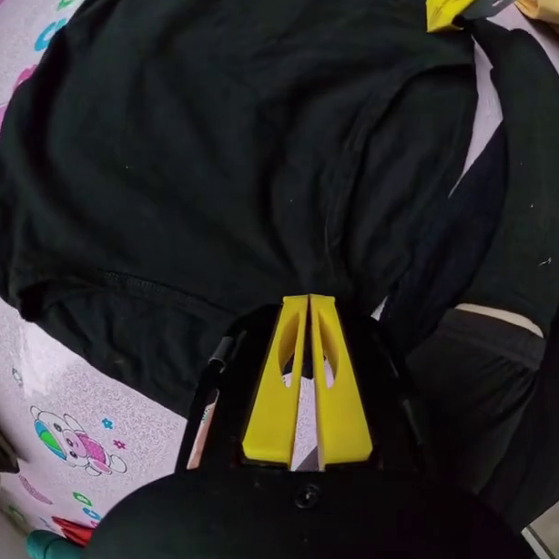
### In the actual world, pixel (202, 397) is how far from pixel (176, 250)? A rough figure will do. Reply in plain English.
The actual distance between pixel (202, 397) and pixel (176, 250) is close to 12 cm.

### In the actual world, pixel (364, 232) is how far from pixel (342, 189)? A rough figure will do. Reply in plain English.
The actual distance between pixel (364, 232) and pixel (342, 189) is close to 3 cm.

### In the actual world, pixel (83, 347) is how far from pixel (208, 90)? A rough figure will do. Reply in plain English.
The actual distance between pixel (83, 347) and pixel (208, 90) is close to 22 cm.

### Need depth of pixel (176, 250) from the camera. A rough figure will do. Reply in plain English.
The camera depth at pixel (176, 250) is 17 cm.

### I'm trying to figure out if pixel (202, 397) or pixel (208, 90) is closer to the camera. Which? Reply in plain English.
In this photo, of pixel (202, 397) and pixel (208, 90), the one closer to the camera is pixel (202, 397).

